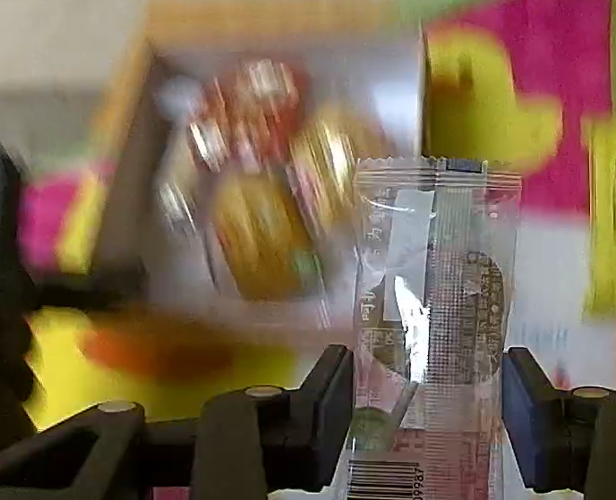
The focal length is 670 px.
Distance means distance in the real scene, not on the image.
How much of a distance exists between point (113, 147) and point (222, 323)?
0.132 m

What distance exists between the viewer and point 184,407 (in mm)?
395

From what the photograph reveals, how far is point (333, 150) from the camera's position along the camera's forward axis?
39.4cm

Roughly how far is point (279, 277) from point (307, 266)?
0.058 feet

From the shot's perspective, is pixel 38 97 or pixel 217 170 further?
pixel 38 97

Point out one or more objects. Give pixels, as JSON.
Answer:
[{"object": "clear snack packet", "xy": [434, 281]}]

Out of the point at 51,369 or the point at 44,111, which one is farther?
the point at 44,111

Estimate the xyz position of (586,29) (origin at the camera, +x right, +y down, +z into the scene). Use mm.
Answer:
(196, -159, 431)

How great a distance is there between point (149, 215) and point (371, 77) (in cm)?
16.9

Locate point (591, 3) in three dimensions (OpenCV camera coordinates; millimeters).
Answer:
(204, -183, 437)

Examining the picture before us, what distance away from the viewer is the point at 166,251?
41.8cm

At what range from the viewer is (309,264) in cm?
39.2

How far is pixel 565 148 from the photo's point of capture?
0.408 m

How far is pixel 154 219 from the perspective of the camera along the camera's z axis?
0.427 metres

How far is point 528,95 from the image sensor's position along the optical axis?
426mm

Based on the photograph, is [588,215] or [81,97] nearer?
[588,215]

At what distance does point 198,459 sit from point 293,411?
24 mm

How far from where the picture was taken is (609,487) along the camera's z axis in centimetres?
6.7
